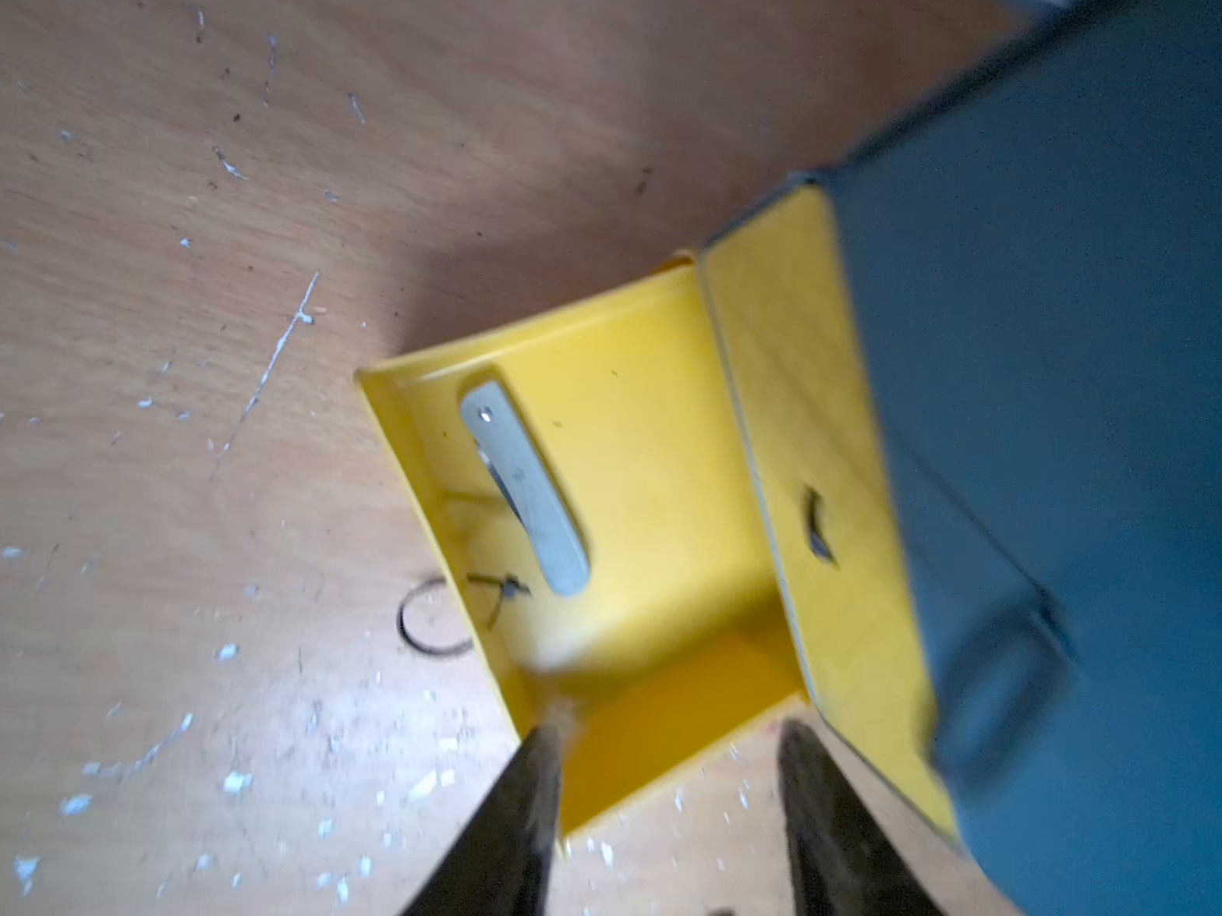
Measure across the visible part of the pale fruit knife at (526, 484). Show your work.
Real size: about 10.5 cm
Opposite edges: (475, 388), (583, 591)
Size in pixels = sqrt((583 - 475)^2 + (591 - 388)^2) = 230 px
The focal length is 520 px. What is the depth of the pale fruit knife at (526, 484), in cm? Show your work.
Distance from the camera = focal length * real size / size in pixels = 520 * 10.5 / 230 = 23.7 cm
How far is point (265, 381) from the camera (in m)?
0.210
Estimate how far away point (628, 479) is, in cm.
26.8
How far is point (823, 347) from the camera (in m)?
0.141
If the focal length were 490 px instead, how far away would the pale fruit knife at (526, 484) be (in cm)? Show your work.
Distance from the camera = focal length * real size / size in pixels = 490 * 10.5 / 230 = 22.4 cm
